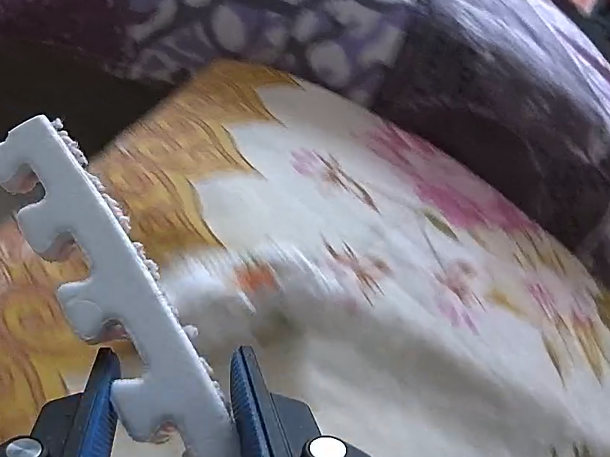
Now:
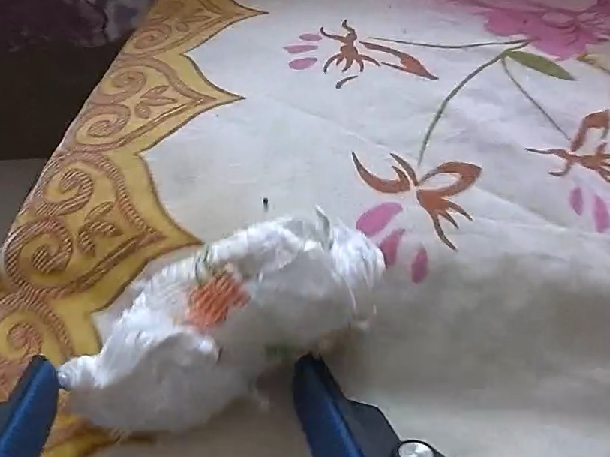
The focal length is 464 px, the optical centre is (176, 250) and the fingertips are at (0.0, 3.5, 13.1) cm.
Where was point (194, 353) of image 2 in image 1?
[242, 307]
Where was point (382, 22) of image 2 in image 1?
[356, 165]
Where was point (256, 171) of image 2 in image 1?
[267, 225]
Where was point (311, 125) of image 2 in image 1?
[302, 210]
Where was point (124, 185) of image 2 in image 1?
[178, 197]
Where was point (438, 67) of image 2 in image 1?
[382, 206]
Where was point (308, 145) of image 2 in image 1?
[300, 222]
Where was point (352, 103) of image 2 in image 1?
[328, 207]
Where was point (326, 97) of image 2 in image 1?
[313, 197]
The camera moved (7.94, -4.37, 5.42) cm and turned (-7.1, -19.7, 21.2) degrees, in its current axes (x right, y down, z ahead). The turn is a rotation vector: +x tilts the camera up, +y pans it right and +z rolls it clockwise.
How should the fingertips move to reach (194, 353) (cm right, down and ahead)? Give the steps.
Same point in image 1: (242, 307)
Lens distortion: small
Without the rotation = (242, 307) rotated by (7.1, 19.7, -21.2) degrees = (424, 191)
Parallax in x = 424 - 194 = 230 px
Pixels from centre = 424 - 176 = 248 px
Depth = (focal length * move right - pixels from centre * move ahead) / parallax = (464 * 7.94 - 248 * 5.42) / 230 = (3684.16 - 1344.16) / 230 = 2340 / 230 = 10.2 cm
Right of the camera = (x - centre x) * depth / focal length = (194 - 176) * 10.2 / 464 = 0.4 cm
Down from the camera = (y - centre y) * depth / focal length = (353 - 250) * 10.2 / 464 = 2.3 cm
From the fingertips = (right, down, depth) - fingertips = (0.4, 2.3, 10.2) - (0.0, 3.5, 13.1) = (0.4, -1.2, -2.9) cm
Between the fingers? no
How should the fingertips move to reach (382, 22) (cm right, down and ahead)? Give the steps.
Same point in image 1: (356, 165)
Lens distortion: too large to triangulate
Depth by eye ≈ 16.0 cm
Right of the camera ≈ 8.5 cm
Down from the camera ≈ -9.4 cm
From the fingertips = (right, down, depth) - fingertips = (8.5, -9.4, 16.0) - (0.0, 3.5, 13.1) = (8.5, -12.9, 2.9) cm
Between the fingers? no
